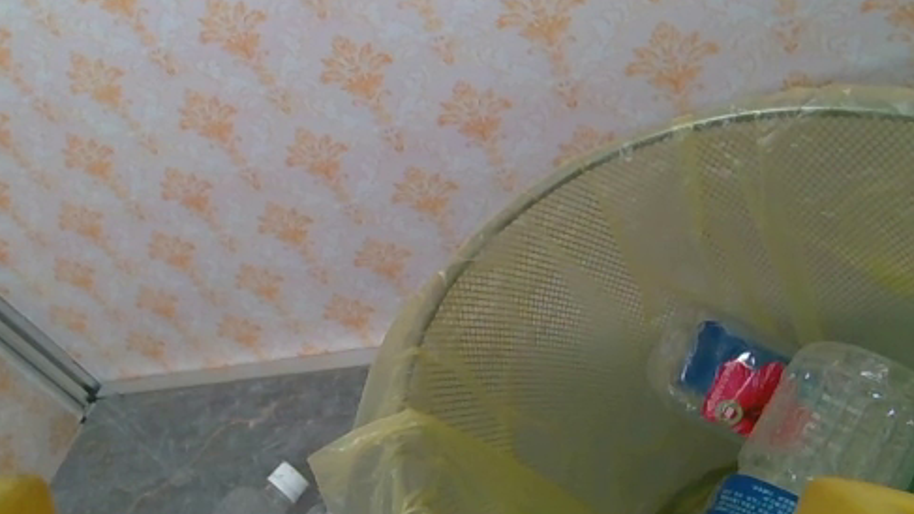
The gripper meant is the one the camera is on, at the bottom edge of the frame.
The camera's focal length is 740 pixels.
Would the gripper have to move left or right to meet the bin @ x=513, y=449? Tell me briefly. Confirmed: right.
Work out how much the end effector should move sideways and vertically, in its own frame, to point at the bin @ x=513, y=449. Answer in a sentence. It's 0.042 m right and 0.169 m down in the gripper's frame.
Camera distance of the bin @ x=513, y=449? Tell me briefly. Approximately 0.345 m.
